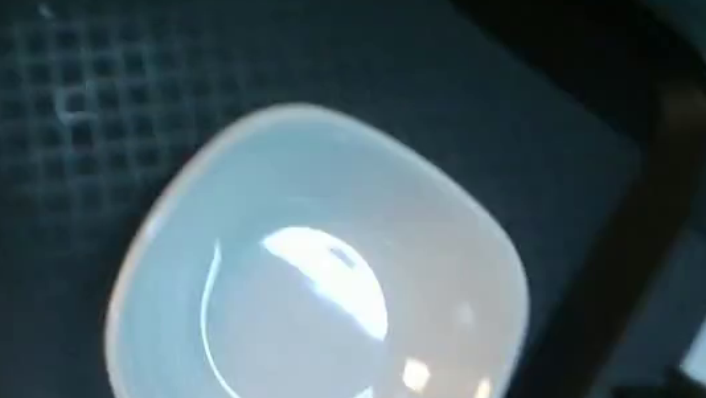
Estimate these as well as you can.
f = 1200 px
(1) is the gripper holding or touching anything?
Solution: no gripper fingers are clearly visible, so i can't tell if it's holding or touching anything.
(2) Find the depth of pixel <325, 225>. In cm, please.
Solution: Roughly 40.5 centimeters.
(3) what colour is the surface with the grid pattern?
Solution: it's dark, close to black.
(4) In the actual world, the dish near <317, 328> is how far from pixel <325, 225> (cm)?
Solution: Somewhere around 3.5 centimeters.
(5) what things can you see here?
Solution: a shiny bowl, a dark surface with a grid pattern, a dark curved edge
